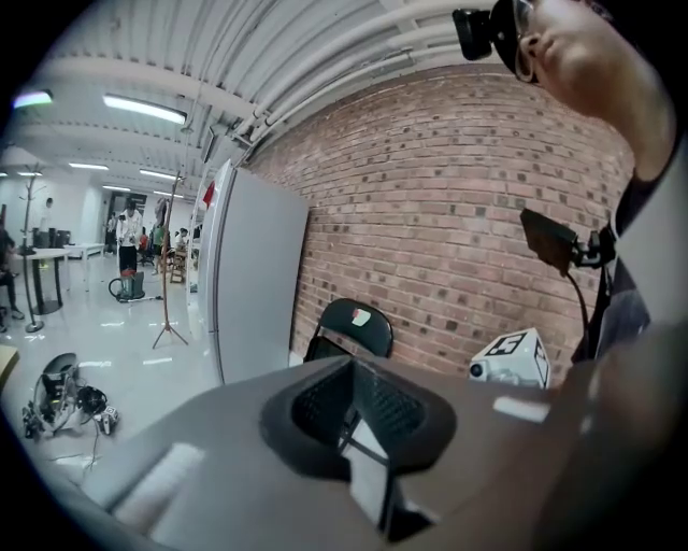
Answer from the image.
Operator: Estimate how far from the lens point (206, 278) is.
A) 75 mm
B) 151 mm
C) 620 mm
D) 306 mm
Robot: C) 620 mm
Operator: Estimate how far from the lens point (459, 318) is.
A) 329 mm
B) 555 mm
C) 934 mm
Robot: B) 555 mm
Operator: Estimate how far from the lens point (272, 301) is.
A) 93 mm
B) 435 mm
C) 201 mm
D) 941 mm
Robot: D) 941 mm
Operator: Estimate how far from the lens point (442, 177) is.
A) 240 mm
B) 376 mm
C) 153 mm
D) 589 mm
Robot: D) 589 mm
Operator: Estimate how far from the lens point (389, 294) is.
A) 738 mm
B) 372 mm
Robot: A) 738 mm
Operator: Estimate how far from the lens point (243, 168) is.
A) 5625 mm
B) 3588 mm
C) 1460 mm
D) 2289 mm
Robot: D) 2289 mm
Operator: What's the camera's distance to point (324, 199)?
A) 2233 mm
B) 1018 mm
Robot: B) 1018 mm
